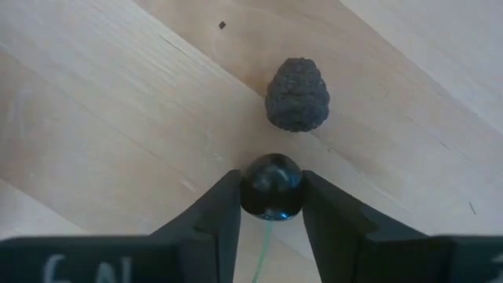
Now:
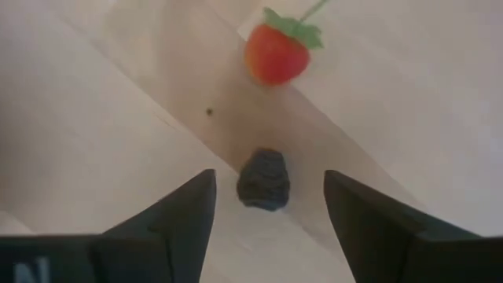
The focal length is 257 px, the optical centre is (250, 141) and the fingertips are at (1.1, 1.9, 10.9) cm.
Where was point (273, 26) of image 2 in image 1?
out of view
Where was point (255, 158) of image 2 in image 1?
[286, 67]
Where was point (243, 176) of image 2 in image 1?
[273, 90]
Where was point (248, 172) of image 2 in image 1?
[281, 81]
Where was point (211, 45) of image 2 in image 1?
out of view
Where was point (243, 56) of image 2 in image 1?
out of view
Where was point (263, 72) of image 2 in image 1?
out of view
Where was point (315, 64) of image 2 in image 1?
out of view
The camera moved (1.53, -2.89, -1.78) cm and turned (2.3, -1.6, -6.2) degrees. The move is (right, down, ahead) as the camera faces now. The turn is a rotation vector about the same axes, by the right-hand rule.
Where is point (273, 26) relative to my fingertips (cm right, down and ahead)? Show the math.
Same point in image 1: out of view, so can't triangulate
Estimated depth ≈ 10.1 cm
Right of the camera = (x − centre x) × depth / focal length = (273 − 250) × 10.1 / 257 = 0.9 cm
Down from the camera = (y − centre y) × depth / focal length = (26 − 141) × 10.1 / 257 = -4.5 cm
From the fingertips = (right, down, depth) − fingertips = (0.9, -4.5, 10.1) − (1.1, 1.9, 10.9) = (-0.2, -6.4, -0.8) cm
Would the fingertips close on that exact spot? no
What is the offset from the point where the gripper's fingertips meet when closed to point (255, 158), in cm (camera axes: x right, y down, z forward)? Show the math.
Same point in image 1: (286, 67)
Lens distortion: small
With the camera's turn undone = (286, 67) rotated by (-2.3, 1.6, 6.2) degrees = (300, 82)
Parallax in y = 82 − 158 = -76 px
Pixels from centre = 82 − 141 = -59 px
Depth = (focal length × move down − pixels from centre × move ahead) / parallax = (257 × (-2.89) − (-59) × (-1.78)) / (-76) = (-742.73 − 105.02) / (-76) = -847.75 / (-76) = 11.2 cm
Right of the camera = (x − centre x) × depth / focal length = (255 − 250) × 11.2 / 257 = 0.2 cm
Down from the camera = (y − centre y) × depth / focal length = (158 − 141) × 11.2 / 257 = 0.7 cm
From the fingertips = (right, down, depth) − fingertips = (0.2, 0.7, 11.2) − (1.1, 1.9, 10.9) = (-0.9, -1.2, 0.3) cm
Would the fingertips close on that exact spot? maybe
